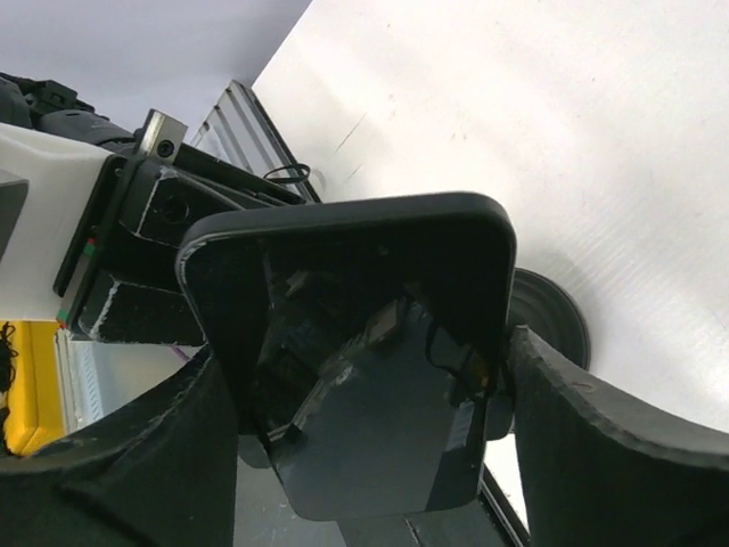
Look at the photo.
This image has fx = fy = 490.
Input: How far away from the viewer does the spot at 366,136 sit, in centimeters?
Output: 48.7 cm
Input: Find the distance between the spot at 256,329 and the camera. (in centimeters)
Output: 11.3 cm
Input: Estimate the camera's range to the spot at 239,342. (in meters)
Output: 0.114 m
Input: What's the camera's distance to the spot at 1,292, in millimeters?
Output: 146 mm
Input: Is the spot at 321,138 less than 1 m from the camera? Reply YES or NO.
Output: YES
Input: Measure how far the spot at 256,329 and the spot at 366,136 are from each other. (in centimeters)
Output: 40.5 cm
